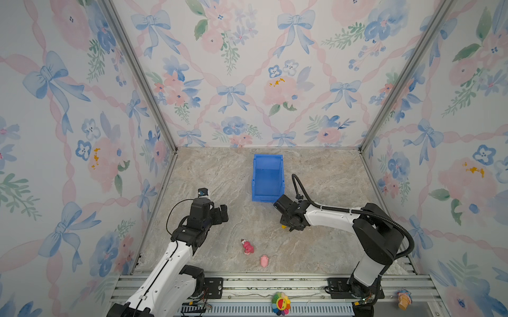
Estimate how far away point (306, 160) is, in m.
1.169
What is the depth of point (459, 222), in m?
0.661
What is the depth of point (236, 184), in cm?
105.9
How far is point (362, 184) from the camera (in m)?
1.061
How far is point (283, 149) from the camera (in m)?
1.225
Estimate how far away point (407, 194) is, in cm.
89.9
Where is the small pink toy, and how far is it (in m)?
(264, 260), 0.805 m
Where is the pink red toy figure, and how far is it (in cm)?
(248, 249), 81.9 cm
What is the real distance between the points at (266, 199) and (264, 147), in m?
0.408
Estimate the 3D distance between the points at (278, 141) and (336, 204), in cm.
49.8
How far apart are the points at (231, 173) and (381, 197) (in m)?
0.828
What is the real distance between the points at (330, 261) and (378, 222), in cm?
38.2
